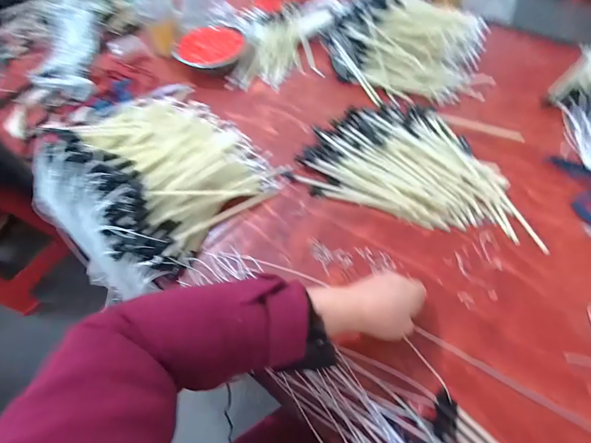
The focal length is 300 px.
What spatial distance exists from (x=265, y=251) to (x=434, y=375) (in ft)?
0.879

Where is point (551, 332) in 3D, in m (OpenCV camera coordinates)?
(0.322, 0.139, 0.379)

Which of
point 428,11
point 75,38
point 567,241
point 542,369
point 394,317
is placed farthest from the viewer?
point 75,38

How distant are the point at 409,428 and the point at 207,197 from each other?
1.313 feet

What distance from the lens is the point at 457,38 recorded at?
0.612m

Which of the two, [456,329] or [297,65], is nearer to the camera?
[456,329]

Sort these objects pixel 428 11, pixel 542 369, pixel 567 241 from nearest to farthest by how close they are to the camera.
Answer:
pixel 542 369, pixel 567 241, pixel 428 11

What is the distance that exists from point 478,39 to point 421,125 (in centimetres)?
28.1

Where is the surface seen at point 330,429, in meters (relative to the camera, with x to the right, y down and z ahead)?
(0.039, 0.231, 0.334)

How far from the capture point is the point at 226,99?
0.624 metres

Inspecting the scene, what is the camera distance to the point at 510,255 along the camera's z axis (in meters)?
0.434

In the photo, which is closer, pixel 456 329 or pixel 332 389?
pixel 332 389

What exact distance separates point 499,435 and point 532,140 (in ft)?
1.524

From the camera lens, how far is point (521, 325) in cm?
38.5

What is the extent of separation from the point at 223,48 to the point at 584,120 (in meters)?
0.699

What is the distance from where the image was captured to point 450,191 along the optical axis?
1.542 feet

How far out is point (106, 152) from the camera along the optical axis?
0.440 metres

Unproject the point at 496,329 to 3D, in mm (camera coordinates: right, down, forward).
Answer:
(257, 139, 385)

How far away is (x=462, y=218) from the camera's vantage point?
45.9 cm

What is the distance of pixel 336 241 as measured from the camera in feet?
1.500

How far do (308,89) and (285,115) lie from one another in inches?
3.51

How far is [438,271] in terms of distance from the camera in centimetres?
42.4

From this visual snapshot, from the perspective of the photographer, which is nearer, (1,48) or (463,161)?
(463,161)
